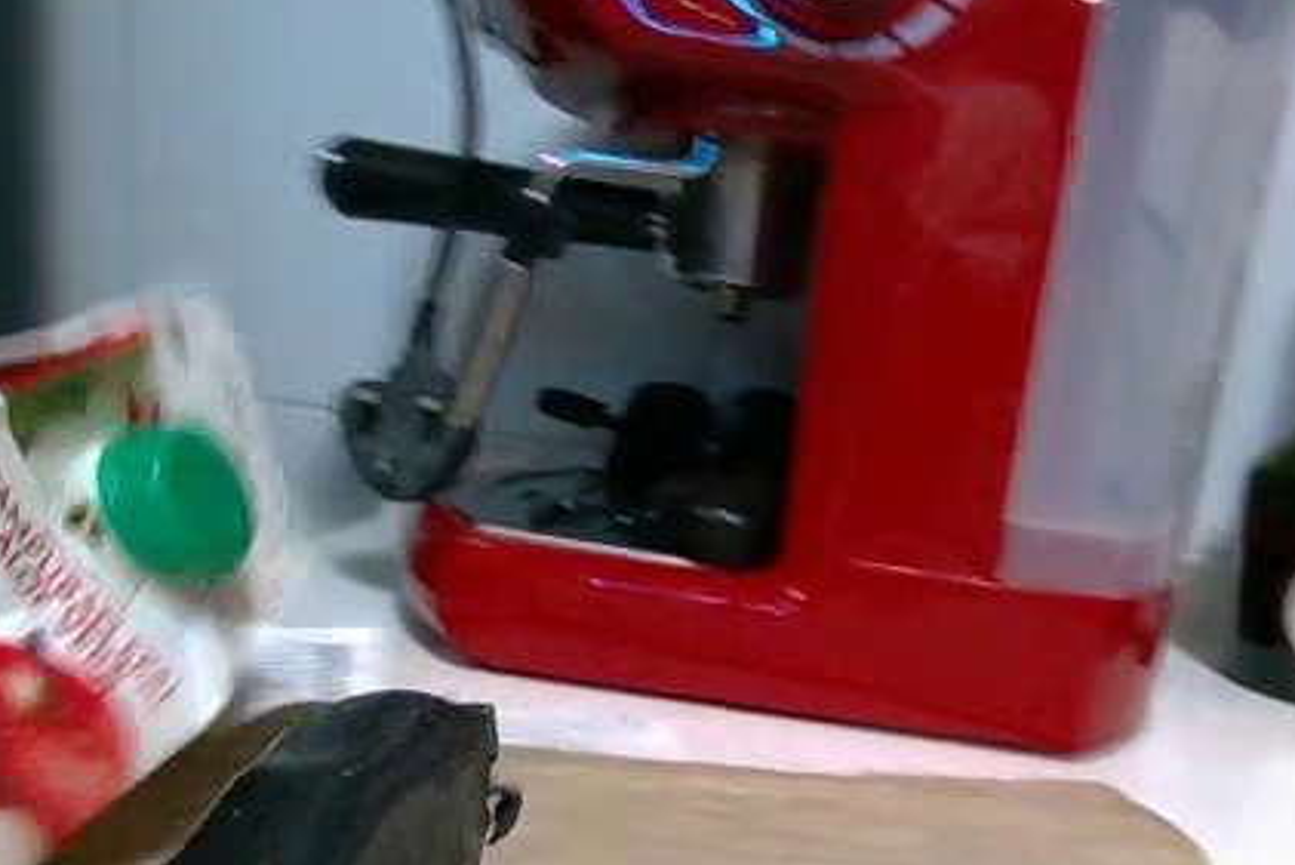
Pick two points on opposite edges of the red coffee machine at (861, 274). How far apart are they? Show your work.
Physical size ≈ 31.2 cm
Edges: (334, 197), (1223, 327)
Size in pixels = √((1223 - 334)² + (327 - 197)²) = 898 px
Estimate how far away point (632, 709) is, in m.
0.376
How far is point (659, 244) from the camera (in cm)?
44.3
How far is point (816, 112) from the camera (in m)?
0.361
